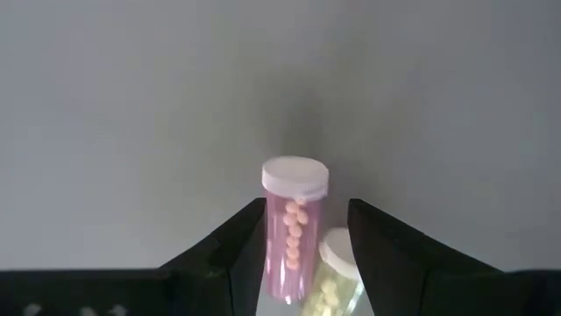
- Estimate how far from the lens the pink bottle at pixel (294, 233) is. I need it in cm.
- 11.8 cm
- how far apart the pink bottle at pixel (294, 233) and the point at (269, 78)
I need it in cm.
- 6.6 cm
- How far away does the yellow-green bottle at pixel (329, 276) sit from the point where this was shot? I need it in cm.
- 12.7 cm
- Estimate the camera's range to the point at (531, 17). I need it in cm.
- 10.6 cm
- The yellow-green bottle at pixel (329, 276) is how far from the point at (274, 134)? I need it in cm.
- 6.8 cm
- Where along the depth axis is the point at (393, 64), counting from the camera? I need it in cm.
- 11.5 cm
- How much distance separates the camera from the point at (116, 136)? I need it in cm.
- 13.2 cm
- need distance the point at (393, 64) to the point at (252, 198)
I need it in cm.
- 8.7 cm
